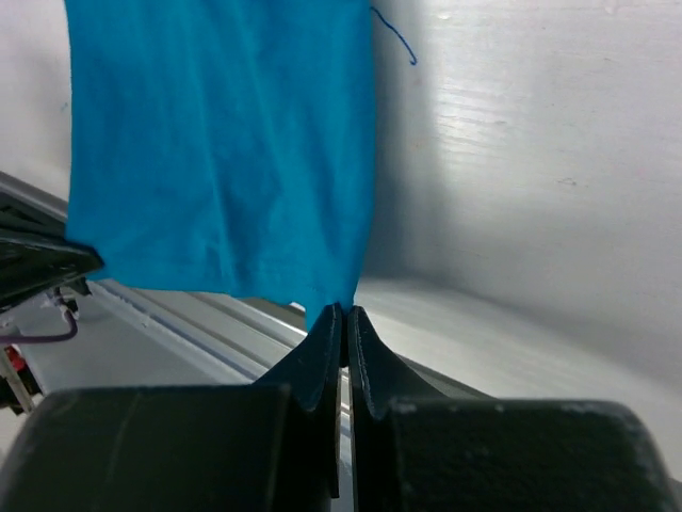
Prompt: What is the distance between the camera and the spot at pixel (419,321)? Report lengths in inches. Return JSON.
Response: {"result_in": 7.1}

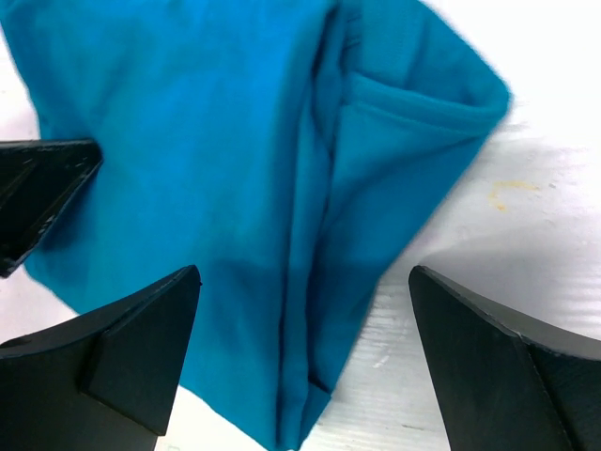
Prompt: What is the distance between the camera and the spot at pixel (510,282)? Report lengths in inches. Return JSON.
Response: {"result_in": 5.3}

